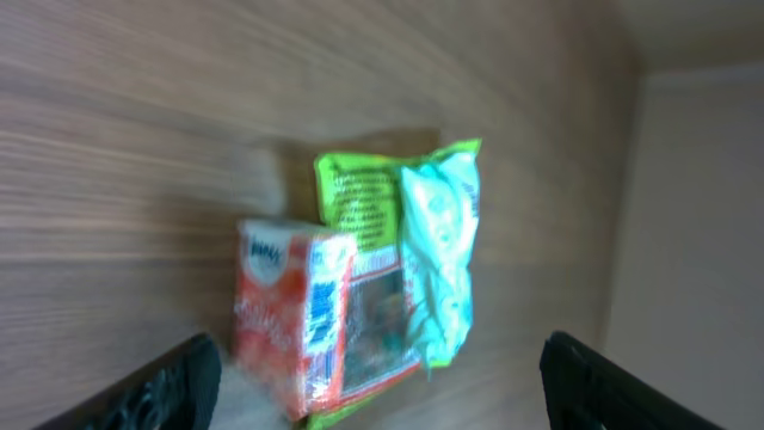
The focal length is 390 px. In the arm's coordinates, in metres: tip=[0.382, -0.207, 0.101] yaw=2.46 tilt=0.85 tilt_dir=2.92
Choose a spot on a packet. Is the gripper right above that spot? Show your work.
Packet: pixel (295, 256)
Spot straight below the gripper: (204, 270)
Error right in the picture ~ 0.017 m
Error up in the picture ~ 0.012 m
Picture right, in the arm's axes = (cos(yaw), sin(yaw)) = (cos(2.46), sin(2.46)) = (-0.777, 0.630)
Picture up, in the arm's axes = (-sin(yaw), cos(yaw)) = (-0.630, -0.777)
Move = error right * picture right + error up * picture up = 0.017 * (-0.777, 0.630) + 0.012 * (-0.630, -0.777) = (-0.021, 0.001) m
Goal = tip + move = (0.382, -0.207) + (-0.021, 0.001) = (0.361, -0.206) m
Length of the move = sqrt((-0.021)**2 + 0.001**2) = 0.021 m
Lined up (within 0.02 m)? 0.021 >= 0.02, so no
